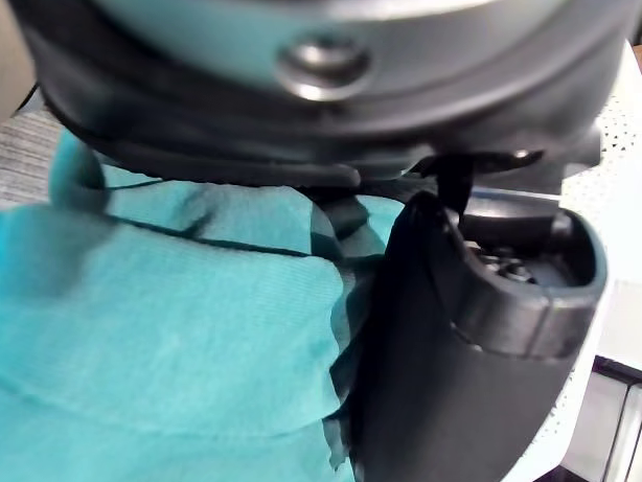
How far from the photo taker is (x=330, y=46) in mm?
33

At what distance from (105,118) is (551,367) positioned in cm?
7.1

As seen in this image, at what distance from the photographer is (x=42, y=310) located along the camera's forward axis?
0.043 m

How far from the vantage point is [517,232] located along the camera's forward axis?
0.148 ft

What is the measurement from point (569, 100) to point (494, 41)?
1.5cm

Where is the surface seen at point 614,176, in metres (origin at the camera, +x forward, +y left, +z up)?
(0.289, -0.279, 0.061)

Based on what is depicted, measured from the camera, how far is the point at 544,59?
3.2 cm

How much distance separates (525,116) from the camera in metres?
0.038

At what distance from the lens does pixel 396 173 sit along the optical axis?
0.049 m

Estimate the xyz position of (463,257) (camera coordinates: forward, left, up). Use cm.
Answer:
(4.2, -2.0, -0.2)

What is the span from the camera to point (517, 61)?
0.033m

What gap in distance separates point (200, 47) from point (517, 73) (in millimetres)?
34

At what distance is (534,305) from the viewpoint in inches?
1.48

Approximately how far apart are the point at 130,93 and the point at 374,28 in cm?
3.0

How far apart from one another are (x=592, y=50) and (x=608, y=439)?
59.3cm

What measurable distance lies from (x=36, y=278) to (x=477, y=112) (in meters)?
0.061

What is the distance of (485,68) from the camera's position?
33mm

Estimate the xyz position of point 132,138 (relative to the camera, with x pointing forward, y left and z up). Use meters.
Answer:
(0.048, 0.028, 0.015)
